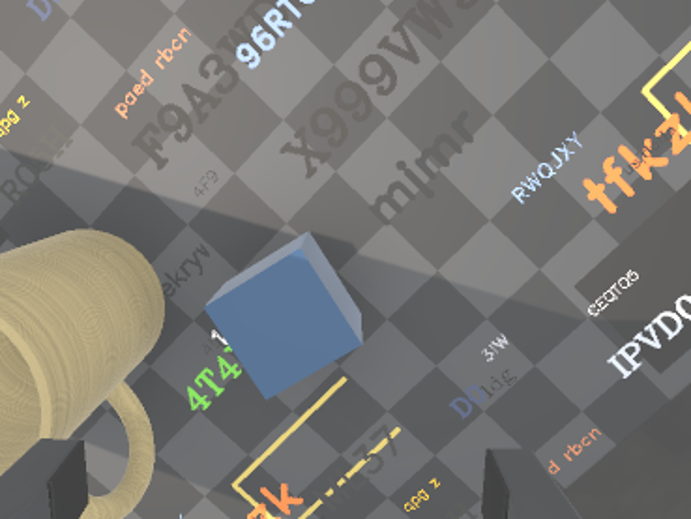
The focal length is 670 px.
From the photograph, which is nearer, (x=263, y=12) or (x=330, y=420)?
(x=263, y=12)

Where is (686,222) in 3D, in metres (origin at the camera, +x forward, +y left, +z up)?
(0.284, -0.141, 0.015)

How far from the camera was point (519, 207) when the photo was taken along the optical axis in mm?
284

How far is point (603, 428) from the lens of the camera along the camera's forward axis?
0.30 m

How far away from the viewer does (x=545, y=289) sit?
290 mm

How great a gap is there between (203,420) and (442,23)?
0.20 metres

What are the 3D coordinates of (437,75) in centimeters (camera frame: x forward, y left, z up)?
(27.5, -3.7, 7.4)

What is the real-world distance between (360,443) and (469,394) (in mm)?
54

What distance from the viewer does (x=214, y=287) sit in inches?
11.53

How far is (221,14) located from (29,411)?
0.569ft

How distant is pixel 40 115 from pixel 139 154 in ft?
0.15

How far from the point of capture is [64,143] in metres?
0.28

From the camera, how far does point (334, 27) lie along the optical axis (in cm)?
27.2

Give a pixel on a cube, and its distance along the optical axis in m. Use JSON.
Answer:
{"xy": [287, 315], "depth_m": 0.250}

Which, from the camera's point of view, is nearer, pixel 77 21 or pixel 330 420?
pixel 77 21

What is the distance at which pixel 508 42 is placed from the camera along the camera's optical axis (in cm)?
27.2

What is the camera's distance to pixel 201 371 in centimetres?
30.0
